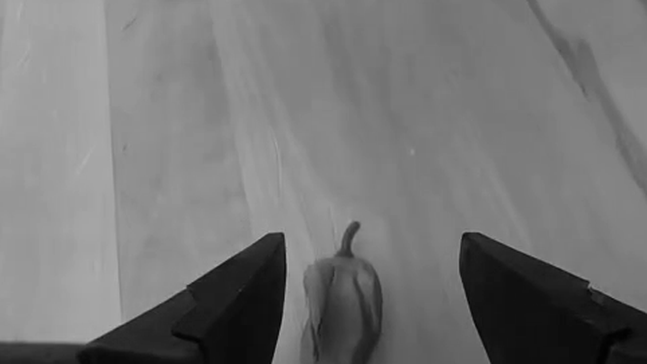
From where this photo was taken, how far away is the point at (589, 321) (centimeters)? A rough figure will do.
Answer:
6 cm.
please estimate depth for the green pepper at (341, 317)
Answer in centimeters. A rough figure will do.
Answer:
12 cm.
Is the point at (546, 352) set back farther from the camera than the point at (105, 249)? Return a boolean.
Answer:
False
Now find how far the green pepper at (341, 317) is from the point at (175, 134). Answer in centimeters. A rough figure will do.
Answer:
10 cm.
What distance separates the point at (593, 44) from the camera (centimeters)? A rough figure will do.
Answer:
18 cm.
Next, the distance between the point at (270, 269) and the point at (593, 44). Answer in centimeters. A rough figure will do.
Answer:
17 cm.
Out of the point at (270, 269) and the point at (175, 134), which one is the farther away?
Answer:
The point at (175, 134).
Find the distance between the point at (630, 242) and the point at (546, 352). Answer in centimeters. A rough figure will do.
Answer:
10 cm.
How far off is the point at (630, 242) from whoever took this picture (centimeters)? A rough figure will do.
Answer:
14 cm.
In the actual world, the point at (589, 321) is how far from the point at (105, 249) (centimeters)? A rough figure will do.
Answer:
15 cm.
